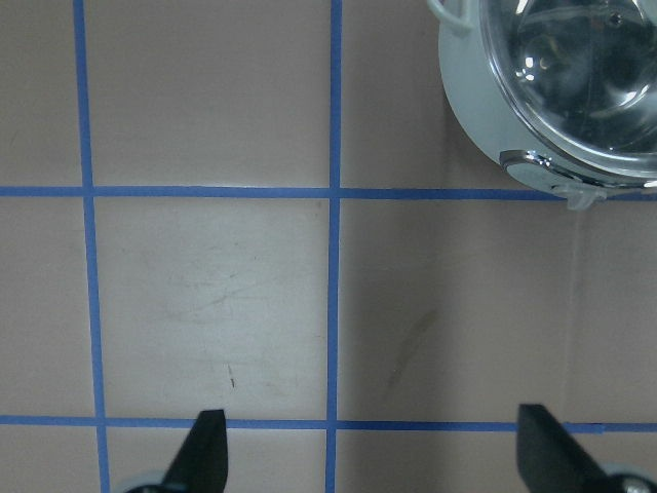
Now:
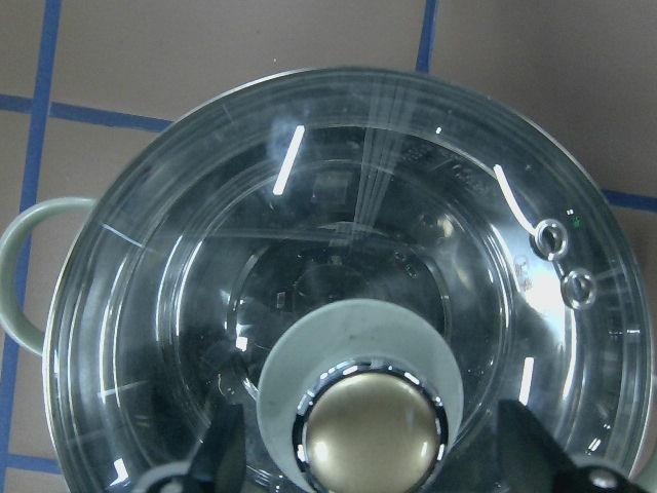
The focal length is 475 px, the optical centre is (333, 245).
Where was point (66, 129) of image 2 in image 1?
out of view
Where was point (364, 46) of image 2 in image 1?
out of view
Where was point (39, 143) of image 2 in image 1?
out of view
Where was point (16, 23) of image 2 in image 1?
out of view
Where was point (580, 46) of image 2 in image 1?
out of view
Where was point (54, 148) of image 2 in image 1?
out of view
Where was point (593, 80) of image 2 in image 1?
out of view
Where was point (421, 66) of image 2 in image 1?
out of view
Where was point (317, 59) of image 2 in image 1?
out of view
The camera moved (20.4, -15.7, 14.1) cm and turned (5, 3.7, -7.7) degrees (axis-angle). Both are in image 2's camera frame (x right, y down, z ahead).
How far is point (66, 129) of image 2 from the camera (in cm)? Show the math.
Same point in image 1: out of view, so can't triangulate
Depth by eye ≈ 31.1 cm
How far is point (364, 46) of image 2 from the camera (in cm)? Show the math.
Same point in image 1: out of view, so can't triangulate
Depth by eye ≈ 31.5 cm
